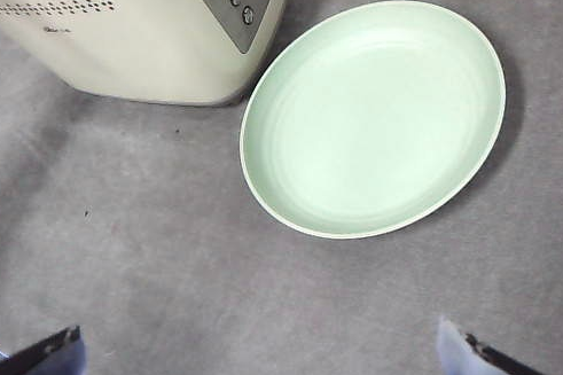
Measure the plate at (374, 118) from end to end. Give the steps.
Physical size ≈ 19.8 cm
Edges: (260, 203), (484, 35)
Size in pixels = sqrt((484 - 260)^2 + (203 - 35)^2) = 280 px
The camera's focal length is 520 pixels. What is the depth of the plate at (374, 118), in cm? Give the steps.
Distance from the camera = focal length * physical size / size in pixels = 520 * 19.8 / 280 = 36.8 cm
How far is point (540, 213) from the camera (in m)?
0.332
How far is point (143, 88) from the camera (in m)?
0.473
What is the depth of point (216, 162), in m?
0.462
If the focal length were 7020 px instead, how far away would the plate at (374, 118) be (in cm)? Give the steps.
Distance from the camera = focal length * physical size / size in pixels = 7020 * 19.8 / 280 = 496.4 cm
